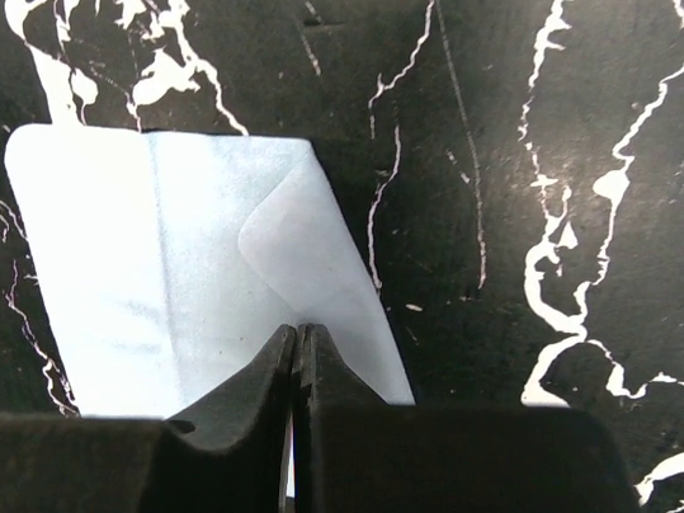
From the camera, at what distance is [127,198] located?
143 millimetres

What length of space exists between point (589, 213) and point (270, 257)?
3.27 inches

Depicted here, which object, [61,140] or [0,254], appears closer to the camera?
[61,140]

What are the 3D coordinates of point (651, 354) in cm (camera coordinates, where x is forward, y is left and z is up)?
(13.4, -8.3, -2.6)

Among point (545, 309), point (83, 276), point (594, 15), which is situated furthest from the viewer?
point (83, 276)

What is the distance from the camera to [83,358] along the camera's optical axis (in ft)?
0.58

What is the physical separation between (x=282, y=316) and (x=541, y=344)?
0.07 meters

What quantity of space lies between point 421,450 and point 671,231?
115mm

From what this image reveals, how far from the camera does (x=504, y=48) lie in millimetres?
110

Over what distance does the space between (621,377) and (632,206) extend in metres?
0.05

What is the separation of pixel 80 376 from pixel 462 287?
0.14 metres

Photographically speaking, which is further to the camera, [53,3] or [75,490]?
[53,3]

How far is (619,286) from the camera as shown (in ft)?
0.42

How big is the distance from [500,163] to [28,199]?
0.452ft

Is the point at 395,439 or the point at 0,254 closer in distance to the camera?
the point at 395,439

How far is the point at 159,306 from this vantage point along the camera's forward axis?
0.16m

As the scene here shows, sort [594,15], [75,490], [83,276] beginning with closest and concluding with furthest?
[75,490]
[594,15]
[83,276]

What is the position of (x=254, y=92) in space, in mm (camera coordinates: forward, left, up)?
(124, 22, 40)

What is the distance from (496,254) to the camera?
0.13 m

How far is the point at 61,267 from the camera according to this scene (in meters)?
0.16

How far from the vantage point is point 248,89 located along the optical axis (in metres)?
0.12

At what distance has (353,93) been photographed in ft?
0.39

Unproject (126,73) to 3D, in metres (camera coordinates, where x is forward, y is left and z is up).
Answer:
(0.128, 0.056, 0.047)
